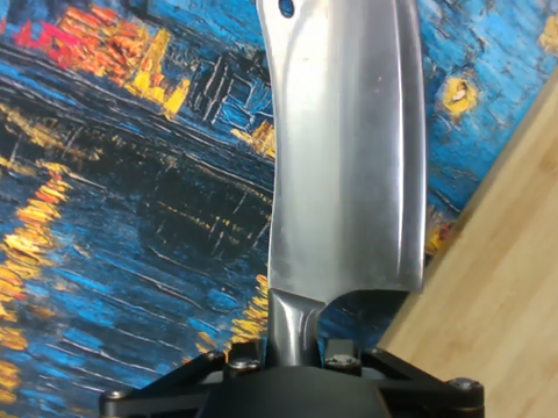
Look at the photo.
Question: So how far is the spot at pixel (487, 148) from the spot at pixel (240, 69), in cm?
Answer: Approximately 16.6 cm.

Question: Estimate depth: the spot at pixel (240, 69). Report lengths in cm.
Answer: Approximately 28.2 cm.

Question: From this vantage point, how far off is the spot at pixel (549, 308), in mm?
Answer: Approximately 369 mm.

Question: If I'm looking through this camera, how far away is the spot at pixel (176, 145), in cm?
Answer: Approximately 29.0 cm.

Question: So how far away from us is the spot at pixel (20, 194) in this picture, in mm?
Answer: Approximately 280 mm.

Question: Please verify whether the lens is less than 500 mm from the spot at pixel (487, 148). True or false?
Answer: True.

